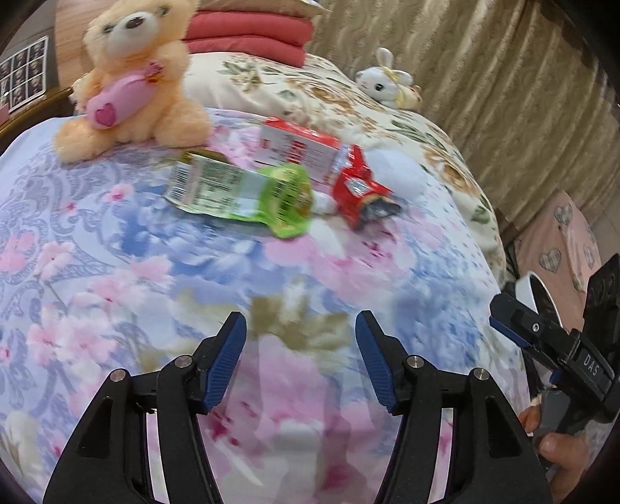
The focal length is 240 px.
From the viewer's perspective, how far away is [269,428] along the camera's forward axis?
0.329 feet

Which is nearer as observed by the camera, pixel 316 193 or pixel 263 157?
pixel 316 193

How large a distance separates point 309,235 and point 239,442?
0.159 metres

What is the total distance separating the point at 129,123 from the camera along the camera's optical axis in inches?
7.05

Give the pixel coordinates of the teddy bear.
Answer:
(131, 78)

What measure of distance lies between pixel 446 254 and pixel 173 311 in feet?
0.911

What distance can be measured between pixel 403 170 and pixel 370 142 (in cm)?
20.5

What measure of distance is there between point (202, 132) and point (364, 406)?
284 millimetres

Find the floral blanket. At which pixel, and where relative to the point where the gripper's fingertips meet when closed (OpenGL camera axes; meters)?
(116,271), offset (-0.120, 0.023, 0.006)

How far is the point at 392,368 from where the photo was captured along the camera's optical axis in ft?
0.238

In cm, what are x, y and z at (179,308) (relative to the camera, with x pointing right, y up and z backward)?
(-7.0, -3.2, -12.7)

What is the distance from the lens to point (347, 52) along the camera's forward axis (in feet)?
3.468

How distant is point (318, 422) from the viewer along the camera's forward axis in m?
0.109

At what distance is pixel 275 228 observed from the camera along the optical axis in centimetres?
18.6

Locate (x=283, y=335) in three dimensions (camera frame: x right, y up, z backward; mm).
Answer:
(-9, -48, -137)

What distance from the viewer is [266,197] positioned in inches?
7.33

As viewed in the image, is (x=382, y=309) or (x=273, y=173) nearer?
(x=382, y=309)

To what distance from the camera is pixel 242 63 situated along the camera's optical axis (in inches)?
17.79

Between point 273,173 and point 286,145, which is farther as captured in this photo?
point 286,145
